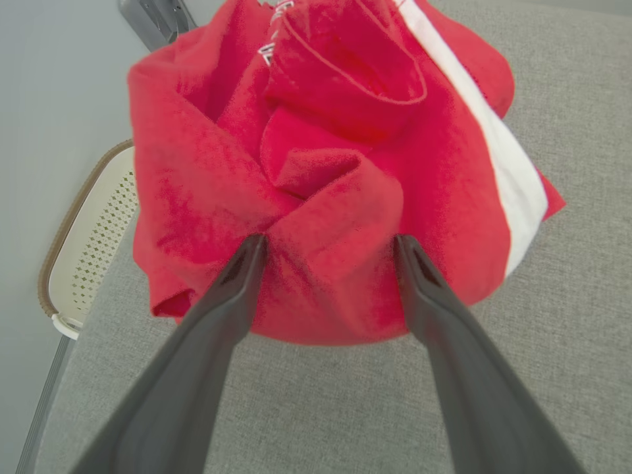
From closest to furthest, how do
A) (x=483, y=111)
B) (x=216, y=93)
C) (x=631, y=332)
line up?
1. (x=483, y=111)
2. (x=216, y=93)
3. (x=631, y=332)

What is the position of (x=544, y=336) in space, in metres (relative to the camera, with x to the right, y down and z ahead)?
(0.117, 0.051, 0.162)

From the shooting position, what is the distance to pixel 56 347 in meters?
0.507

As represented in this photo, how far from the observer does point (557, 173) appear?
188 mm

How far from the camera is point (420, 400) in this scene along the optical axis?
16.4 centimetres

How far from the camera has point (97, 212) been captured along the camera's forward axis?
1.723ft

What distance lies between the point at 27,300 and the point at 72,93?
1.022ft

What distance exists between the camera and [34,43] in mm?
405

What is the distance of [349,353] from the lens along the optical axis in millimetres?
176

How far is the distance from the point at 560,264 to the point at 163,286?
0.196 meters

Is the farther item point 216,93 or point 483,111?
point 216,93

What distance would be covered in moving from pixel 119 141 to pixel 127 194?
0.101 meters

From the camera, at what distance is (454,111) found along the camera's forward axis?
4.09 inches

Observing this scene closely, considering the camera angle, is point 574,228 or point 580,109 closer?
point 574,228

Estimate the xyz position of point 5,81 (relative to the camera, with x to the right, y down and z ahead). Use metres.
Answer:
(-0.389, -0.195, 0.382)

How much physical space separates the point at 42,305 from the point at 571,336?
23.58 inches

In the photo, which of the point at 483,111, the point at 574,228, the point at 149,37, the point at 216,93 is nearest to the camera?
the point at 483,111

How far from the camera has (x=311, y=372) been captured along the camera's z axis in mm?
177

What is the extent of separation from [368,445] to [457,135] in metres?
0.152

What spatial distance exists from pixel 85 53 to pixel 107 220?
0.263 meters

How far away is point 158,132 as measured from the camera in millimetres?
103

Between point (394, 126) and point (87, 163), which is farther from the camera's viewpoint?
point (87, 163)

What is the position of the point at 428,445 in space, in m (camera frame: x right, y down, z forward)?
(0.056, 0.102, 0.158)
